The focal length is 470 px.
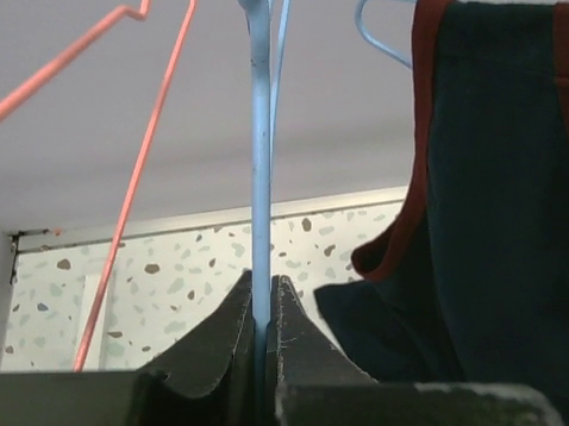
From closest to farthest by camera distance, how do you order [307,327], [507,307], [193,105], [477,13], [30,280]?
[307,327] → [477,13] → [507,307] → [193,105] → [30,280]

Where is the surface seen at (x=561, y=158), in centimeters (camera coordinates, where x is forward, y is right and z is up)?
(23.1, 14.1, 2.8)

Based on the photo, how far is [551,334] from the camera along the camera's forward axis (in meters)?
0.35

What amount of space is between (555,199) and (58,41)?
1.303 ft

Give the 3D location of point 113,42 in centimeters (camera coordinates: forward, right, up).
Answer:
(40.6, -15.0, 15.0)

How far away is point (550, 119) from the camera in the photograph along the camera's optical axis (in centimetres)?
22.1

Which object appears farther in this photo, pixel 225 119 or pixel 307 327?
pixel 225 119

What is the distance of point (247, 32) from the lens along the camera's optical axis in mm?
416

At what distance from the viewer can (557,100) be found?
21.3cm

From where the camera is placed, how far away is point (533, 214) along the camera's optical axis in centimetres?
26.5

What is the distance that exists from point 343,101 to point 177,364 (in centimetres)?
46.1

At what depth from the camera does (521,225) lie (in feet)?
0.91

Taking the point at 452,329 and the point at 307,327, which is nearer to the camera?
the point at 307,327

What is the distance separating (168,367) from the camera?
0.249ft

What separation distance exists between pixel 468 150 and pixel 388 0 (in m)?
0.21

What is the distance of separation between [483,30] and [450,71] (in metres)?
0.03

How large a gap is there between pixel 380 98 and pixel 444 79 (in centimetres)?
27.3

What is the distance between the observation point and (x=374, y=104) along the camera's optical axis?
1.695ft

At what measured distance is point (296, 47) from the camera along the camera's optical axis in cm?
43.3

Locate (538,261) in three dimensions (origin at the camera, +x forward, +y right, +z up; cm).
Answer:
(29.4, 16.4, -3.1)

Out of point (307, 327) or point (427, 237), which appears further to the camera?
point (427, 237)

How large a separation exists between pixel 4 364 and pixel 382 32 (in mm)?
557

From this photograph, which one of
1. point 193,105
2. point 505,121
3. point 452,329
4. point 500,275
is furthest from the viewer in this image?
point 193,105
